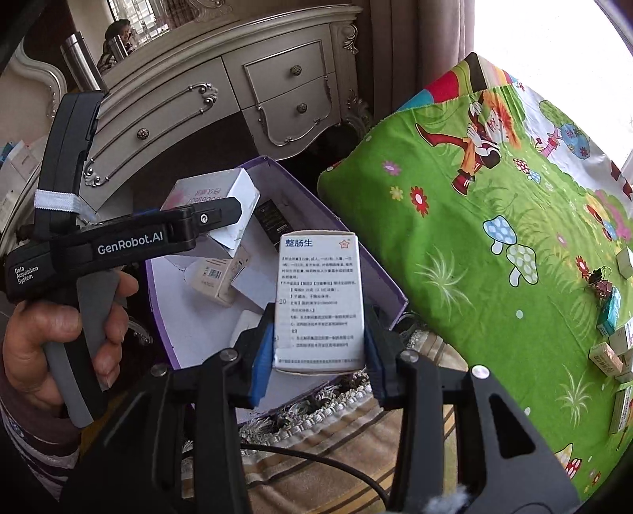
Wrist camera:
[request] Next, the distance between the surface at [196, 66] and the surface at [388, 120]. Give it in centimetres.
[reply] 40.0
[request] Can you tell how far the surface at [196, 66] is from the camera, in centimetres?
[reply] 34.5
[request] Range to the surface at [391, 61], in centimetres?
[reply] 48.0
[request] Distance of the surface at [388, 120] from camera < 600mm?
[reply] yes
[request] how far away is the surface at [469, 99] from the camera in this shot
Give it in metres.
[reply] 0.289
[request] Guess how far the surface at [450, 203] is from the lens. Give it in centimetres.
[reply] 26.7
